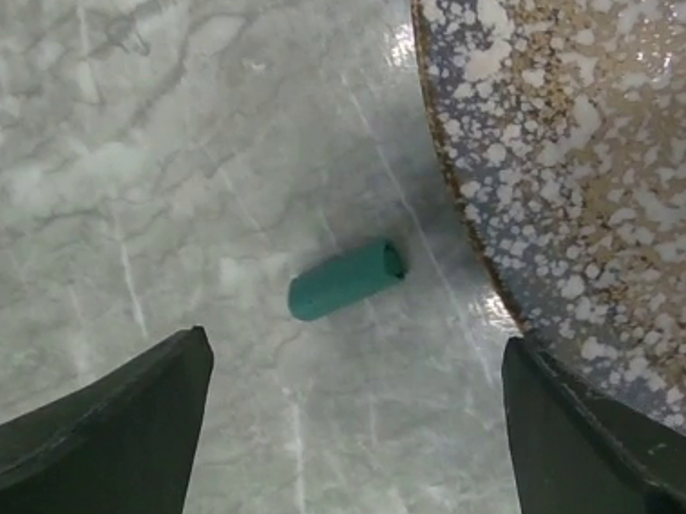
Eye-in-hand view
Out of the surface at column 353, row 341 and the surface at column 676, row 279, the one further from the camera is the surface at column 353, row 341.
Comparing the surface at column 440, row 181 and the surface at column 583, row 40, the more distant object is the surface at column 440, row 181.
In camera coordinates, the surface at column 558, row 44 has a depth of 14.4 centimetres.
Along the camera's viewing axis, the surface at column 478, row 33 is 14.3 centimetres out.
